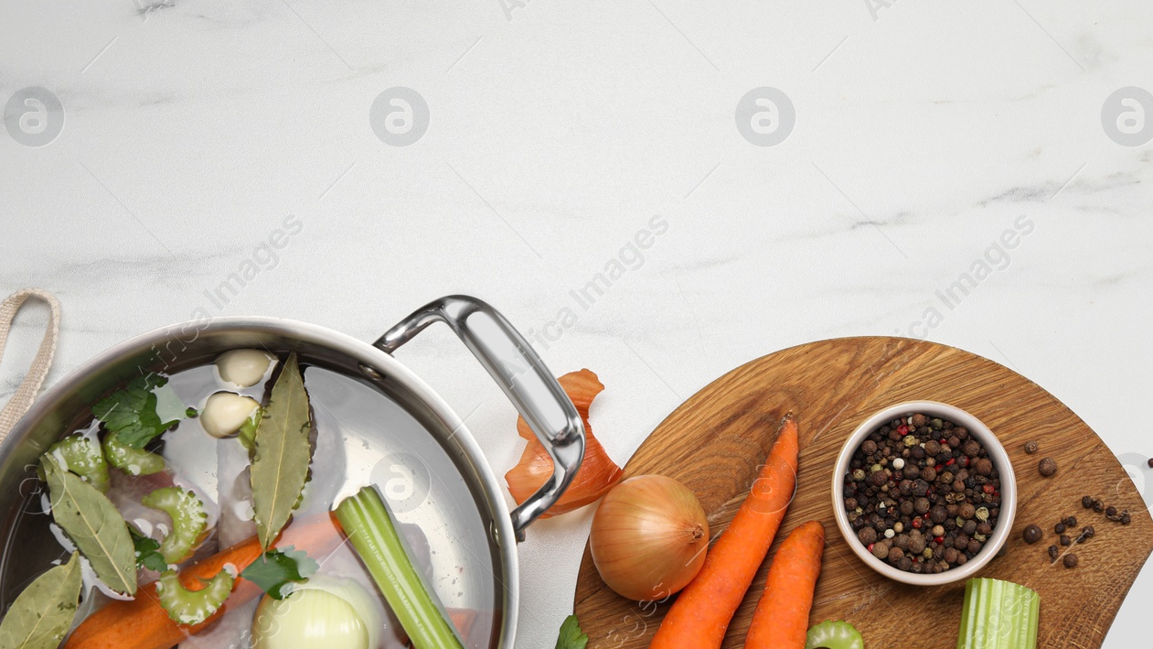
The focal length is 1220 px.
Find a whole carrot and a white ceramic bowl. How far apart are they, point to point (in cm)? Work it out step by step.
Whole carrot: pixel (720, 583), depth ≈ 60.5 cm
White ceramic bowl: pixel (993, 457), depth ≈ 59.7 cm
Offset across the image ≈ 14.7 cm
Depth offset = 60.5 − 59.7 = 0.8 cm
Total distance = √(offset across the image² + depth offset²) = √(14.7² + 0.8²) = 14.7 cm
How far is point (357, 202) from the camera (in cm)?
70.6
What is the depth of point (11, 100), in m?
0.722
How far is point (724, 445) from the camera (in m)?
0.636
